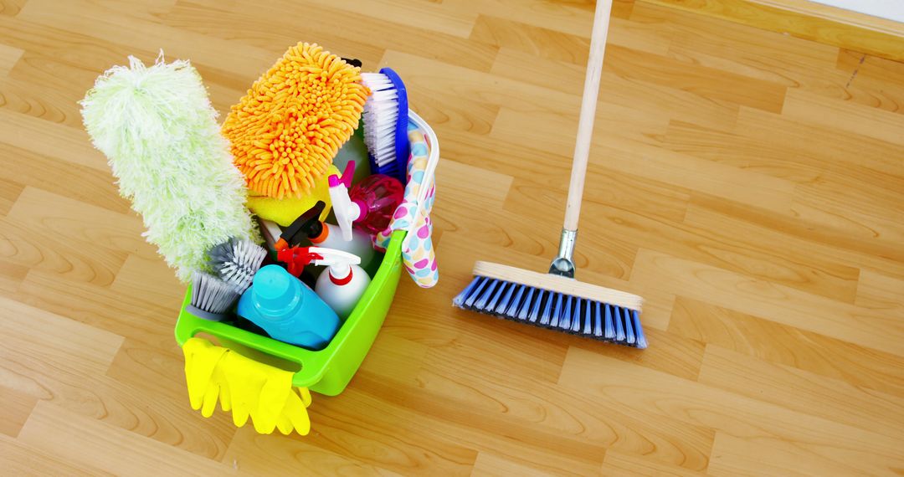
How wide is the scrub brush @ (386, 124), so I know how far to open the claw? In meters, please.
0.054 meters

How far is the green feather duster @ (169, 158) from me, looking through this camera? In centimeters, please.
139.0 centimeters

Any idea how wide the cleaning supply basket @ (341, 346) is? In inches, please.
8.9 inches

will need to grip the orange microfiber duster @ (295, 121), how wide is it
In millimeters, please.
128 millimeters

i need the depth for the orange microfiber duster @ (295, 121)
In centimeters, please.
150.6 centimeters

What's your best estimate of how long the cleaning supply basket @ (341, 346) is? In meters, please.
0.392 meters

